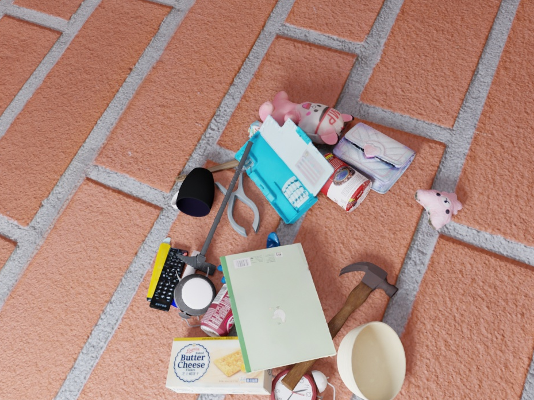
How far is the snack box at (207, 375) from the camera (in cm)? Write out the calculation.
Endpoints: (166, 376), (272, 378)
Physical size ≈ 21.3 cm
Apparent size = √((272 - 166)² + (378 - 376)²) = 106 px
Focal length ≈ 530 px
Depth = focal length · physical size / apparent size = 530 · 21.3 / 106 = 106.5 cm
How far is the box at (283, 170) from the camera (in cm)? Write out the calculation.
Endpoints: (256, 130), (314, 203)
Physical size ≈ 21.6 cm
Apparent size = √((314 - 256)² + (203 - 130)²) = 93 px
Depth = focal length · physical size / apparent size = 530 · 21.6 / 93 = 123.1 cm
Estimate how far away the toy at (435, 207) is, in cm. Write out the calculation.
Endpoints: (418, 189), (442, 227)
Physical size ≈ 9.9 cm
Apparent size = √((442 - 418)² + (227 - 189)²) = 45 px
Depth = focal length · physical size / apparent size = 530 · 9.9 / 45 = 116.6 cm
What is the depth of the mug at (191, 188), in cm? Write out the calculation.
Endpoints: (197, 167), (197, 216)
Physical size ≈ 11.8 cm
Apparent size = 216 - 167 = 49 px
Depth = focal length · physical size / apparent size = 530 · 11.8 / 49 = 127.6 cm
